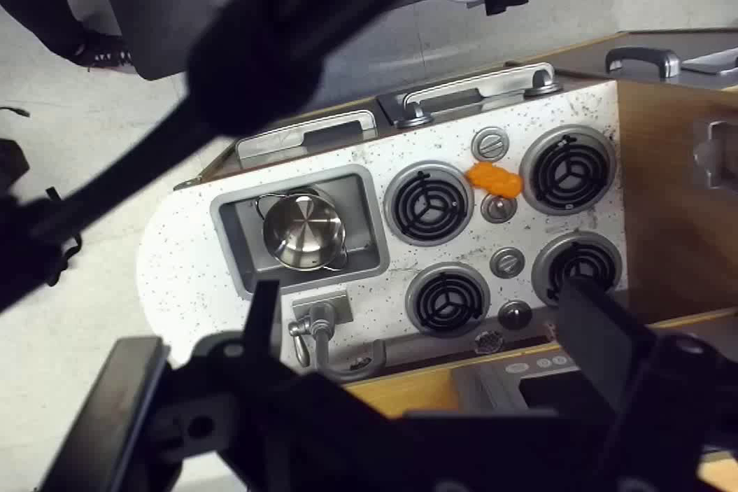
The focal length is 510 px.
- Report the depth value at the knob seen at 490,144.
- The depth is 73.6 cm.
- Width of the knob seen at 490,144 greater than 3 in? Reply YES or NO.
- NO
